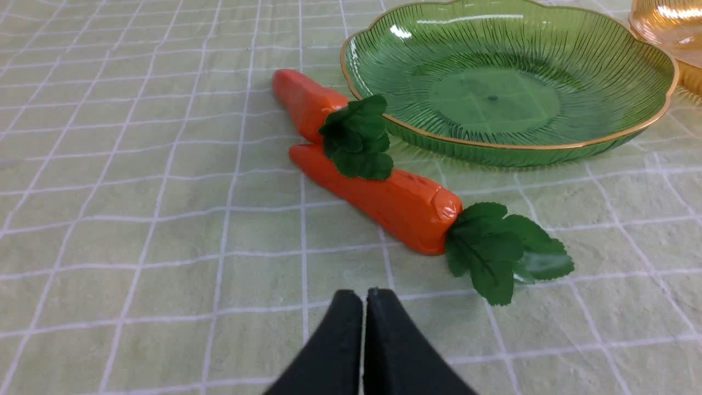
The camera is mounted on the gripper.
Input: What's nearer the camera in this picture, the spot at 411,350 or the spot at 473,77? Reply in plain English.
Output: Pretty sure it's the spot at 411,350.
